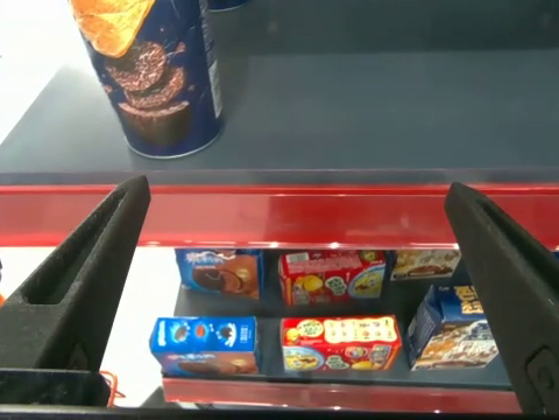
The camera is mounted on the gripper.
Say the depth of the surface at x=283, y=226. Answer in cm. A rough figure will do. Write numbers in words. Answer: Twenty-two centimetres.
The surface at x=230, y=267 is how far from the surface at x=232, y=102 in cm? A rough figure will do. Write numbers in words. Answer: Thirty-five centimetres.
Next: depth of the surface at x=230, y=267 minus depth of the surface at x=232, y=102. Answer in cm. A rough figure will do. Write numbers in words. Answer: Thirty-one centimetres.
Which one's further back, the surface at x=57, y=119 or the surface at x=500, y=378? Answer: The surface at x=500, y=378.
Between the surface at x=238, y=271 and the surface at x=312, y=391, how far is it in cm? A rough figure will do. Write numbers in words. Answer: Twenty centimetres.
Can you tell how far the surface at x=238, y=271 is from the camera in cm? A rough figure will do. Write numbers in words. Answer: Fifty-seven centimetres.
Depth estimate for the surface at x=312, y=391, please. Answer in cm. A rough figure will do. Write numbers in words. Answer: Fifty-two centimetres.
